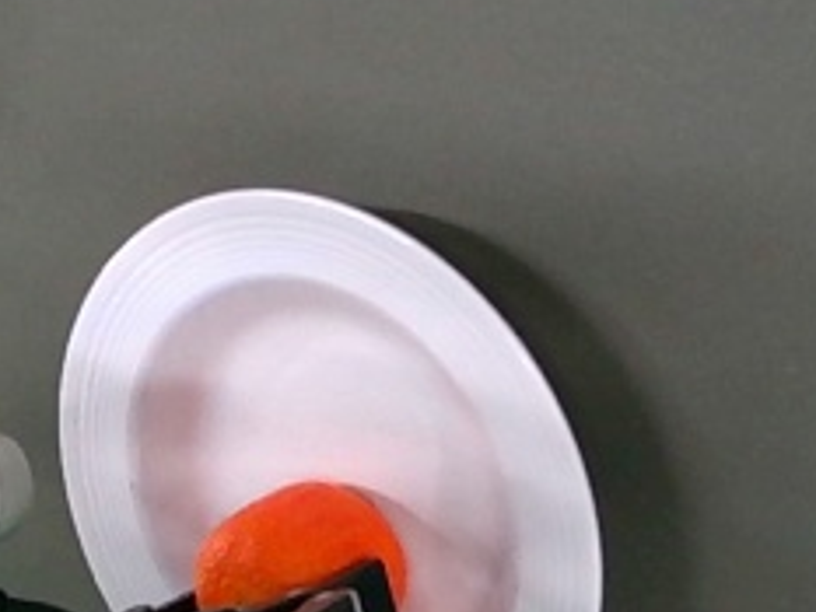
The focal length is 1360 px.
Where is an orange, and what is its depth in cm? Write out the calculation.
Location: (302, 533)
Edges: (200, 545), (396, 540)
Apparent size = √((396 - 200)² + (545 - 540)²) = 196 px
True size ≈ 6.4 cm
Depth = focal length · true size / apparent size = 1360 · 6.4 / 196 = 44.4 cm
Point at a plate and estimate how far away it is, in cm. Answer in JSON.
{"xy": [271, 340], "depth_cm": 46.7}
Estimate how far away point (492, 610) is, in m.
0.436
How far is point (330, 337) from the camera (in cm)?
45.4
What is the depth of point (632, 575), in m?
0.431
